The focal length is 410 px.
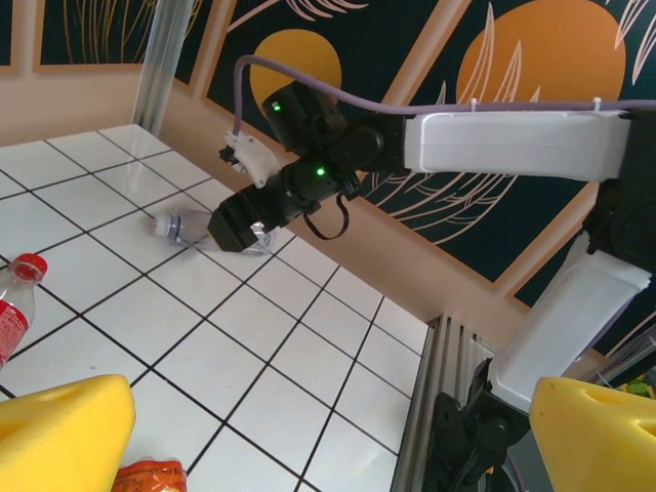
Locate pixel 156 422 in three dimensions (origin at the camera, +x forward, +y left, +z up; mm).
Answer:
(399, 168, -173)

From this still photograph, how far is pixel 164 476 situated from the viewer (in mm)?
310

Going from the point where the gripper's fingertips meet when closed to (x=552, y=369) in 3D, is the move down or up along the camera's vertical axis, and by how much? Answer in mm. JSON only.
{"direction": "down", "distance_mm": 88}

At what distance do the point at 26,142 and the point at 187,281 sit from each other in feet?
1.128

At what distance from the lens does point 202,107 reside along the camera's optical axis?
80.2cm

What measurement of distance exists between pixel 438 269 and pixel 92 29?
707 mm

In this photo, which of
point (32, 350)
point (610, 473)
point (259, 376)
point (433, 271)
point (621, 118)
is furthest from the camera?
point (433, 271)

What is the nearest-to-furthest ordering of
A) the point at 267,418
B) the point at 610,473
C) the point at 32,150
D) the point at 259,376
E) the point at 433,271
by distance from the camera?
the point at 610,473, the point at 267,418, the point at 259,376, the point at 32,150, the point at 433,271

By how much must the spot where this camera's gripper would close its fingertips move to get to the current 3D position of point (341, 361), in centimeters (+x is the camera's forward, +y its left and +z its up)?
(48.8, -2.1, -12.8)

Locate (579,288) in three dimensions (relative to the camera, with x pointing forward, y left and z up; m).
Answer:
(0.363, -0.229, -0.036)

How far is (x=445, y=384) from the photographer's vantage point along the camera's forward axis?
643 mm

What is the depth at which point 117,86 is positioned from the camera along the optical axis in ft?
2.411

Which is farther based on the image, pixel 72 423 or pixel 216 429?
pixel 216 429

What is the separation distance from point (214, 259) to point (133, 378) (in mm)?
231

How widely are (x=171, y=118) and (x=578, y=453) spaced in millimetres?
894

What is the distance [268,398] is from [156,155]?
0.511 metres

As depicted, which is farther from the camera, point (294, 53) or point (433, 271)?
point (433, 271)

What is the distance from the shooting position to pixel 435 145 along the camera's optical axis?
1.196 ft

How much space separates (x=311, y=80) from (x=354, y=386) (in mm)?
392

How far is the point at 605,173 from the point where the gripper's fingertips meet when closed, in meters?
0.337

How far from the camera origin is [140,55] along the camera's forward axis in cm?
74.3

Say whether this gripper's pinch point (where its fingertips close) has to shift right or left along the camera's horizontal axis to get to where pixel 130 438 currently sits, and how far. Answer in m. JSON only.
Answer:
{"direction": "left", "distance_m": 0.185}

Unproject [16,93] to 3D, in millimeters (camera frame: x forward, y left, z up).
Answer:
(575, 443, 221)

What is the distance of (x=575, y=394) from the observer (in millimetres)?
80

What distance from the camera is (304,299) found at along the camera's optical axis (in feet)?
2.111

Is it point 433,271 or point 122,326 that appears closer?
point 122,326

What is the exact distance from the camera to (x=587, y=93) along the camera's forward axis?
586mm
